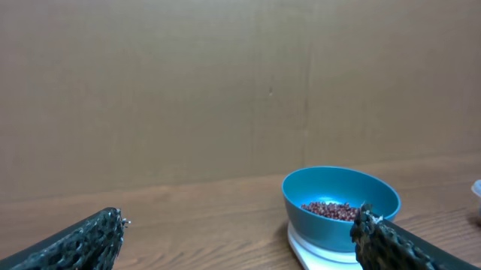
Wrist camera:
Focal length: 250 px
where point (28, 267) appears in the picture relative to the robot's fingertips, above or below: below
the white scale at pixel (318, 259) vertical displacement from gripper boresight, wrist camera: down 236 mm
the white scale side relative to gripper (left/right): right
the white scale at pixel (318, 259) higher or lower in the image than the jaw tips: lower
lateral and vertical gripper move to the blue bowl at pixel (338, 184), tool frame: right 177 mm, then down 204 mm
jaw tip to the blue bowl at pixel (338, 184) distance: 395 mm
